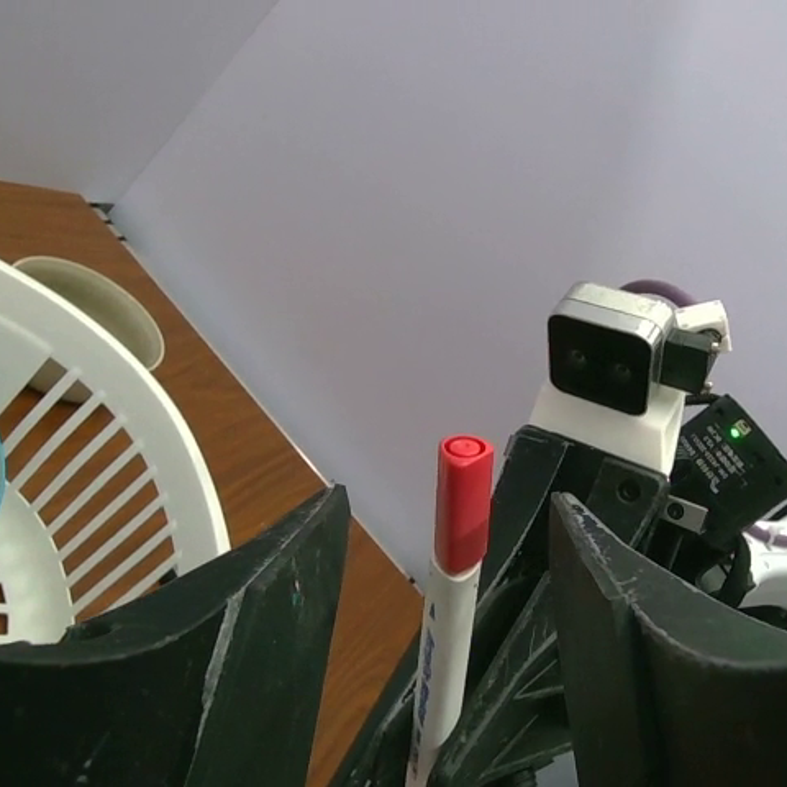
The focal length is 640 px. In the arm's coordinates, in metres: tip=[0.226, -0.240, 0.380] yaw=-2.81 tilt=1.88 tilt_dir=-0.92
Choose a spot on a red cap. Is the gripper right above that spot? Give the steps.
Red cap: pixel (464, 458)
Spot straight below the gripper: (445, 504)
Gap right in the image ≈ -0.006 m, after correcting for the viewing angle (in raw pixels, the point is right of the landing spot)
Gap up in the image ≈ -0.003 m
Image right, in the arm's axes = (cos(yaw), sin(yaw)) = (cos(-2.81), sin(-2.81)) = (-0.946, -0.326)
Image up, in the arm's axes = (-sin(yaw), cos(yaw)) = (0.326, -0.946)
Move = gap right × image right + gap up × image up = -0.006 × (-0.946, -0.326) + (-0.003) × (0.326, -0.946) = (0.005, 0.005) m
Goal = tip + move = (0.226, -0.240) + (0.005, 0.005) = (0.231, -0.235) m
Distance to move = √(0.005² + 0.005²) = 0.007 m
Lined up (within 0.02 m)? 0.007 < 0.02, so yes
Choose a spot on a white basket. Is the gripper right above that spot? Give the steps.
White basket: pixel (112, 509)
Spot straight below the gripper: (445, 504)
Gap right in the image ≈ -0.058 m
Gap up in the image ≈ 0.240 m
Image right, in the arm's axes = (cos(yaw), sin(yaw)) = (cos(-2.81), sin(-2.81)) = (-0.946, -0.326)
Image up, in the arm's axes = (-sin(yaw), cos(yaw)) = (0.326, -0.946)
Move = gap right × image right + gap up × image up = -0.058 × (-0.946, -0.326) + 0.240 × (0.326, -0.946) = (0.133, -0.208) m
Goal = tip + move = (0.226, -0.240) + (0.133, -0.208) = (0.359, -0.448) m
Distance to move = √(0.133² + (-0.208)²) = 0.247 m
Lined up (within 0.02 m)? 0.247 ≥ 0.02, so no
